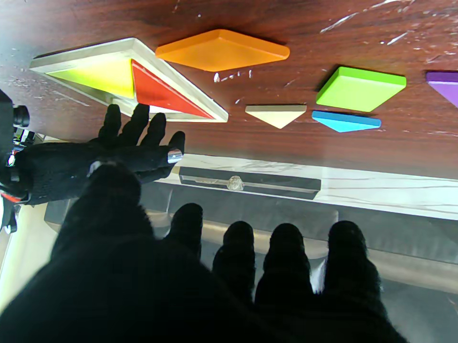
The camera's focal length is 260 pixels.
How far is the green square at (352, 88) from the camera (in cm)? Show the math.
True span: about 5.2 cm
Endpoints: (324, 84), (394, 95)
Apparent span = sqrt((394 - 324)^2 + (95 - 84)^2) = 71 px
Depth = focal length * true span / apparent span = 260 * 5.2 / 71 = 19.0 cm
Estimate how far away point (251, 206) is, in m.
0.638
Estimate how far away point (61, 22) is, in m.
0.190
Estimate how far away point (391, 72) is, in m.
0.182
